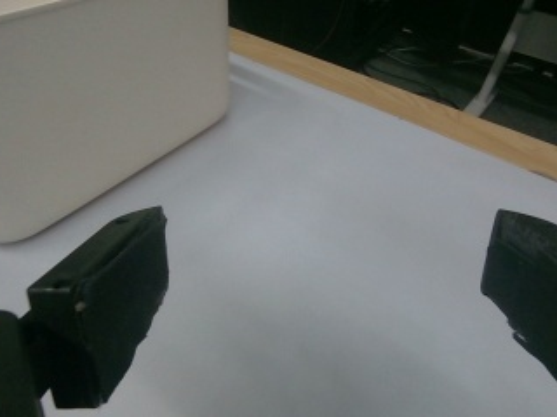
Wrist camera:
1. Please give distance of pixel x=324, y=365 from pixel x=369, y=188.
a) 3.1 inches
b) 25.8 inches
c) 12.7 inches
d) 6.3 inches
d
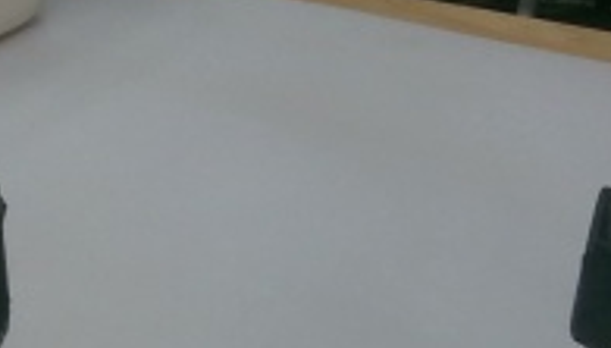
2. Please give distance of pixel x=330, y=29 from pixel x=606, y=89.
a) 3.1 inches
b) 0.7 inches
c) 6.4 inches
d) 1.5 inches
c
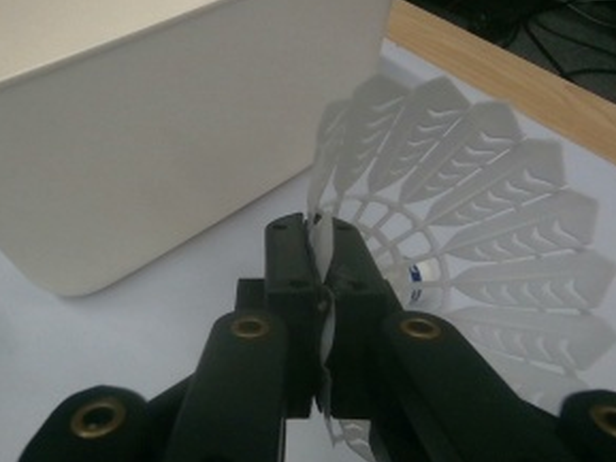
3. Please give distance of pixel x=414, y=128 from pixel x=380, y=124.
0.4 inches.
